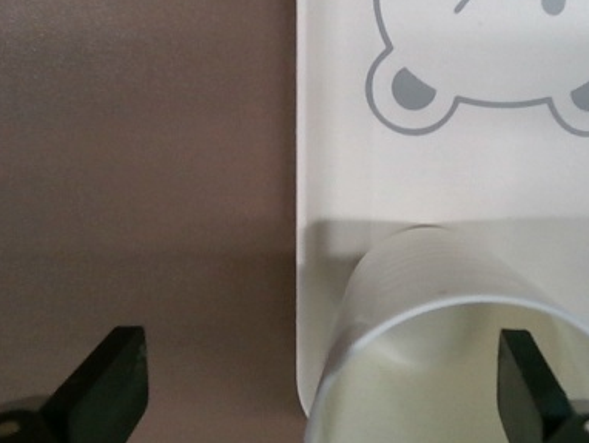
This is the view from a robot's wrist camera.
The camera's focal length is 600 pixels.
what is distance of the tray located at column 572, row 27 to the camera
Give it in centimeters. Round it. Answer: 20 cm.
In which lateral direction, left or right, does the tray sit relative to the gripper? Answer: Right.
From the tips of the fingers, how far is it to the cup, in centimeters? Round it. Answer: 5 cm.
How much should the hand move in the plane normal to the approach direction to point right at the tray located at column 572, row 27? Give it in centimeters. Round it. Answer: Right: 8 cm, up: 10 cm.
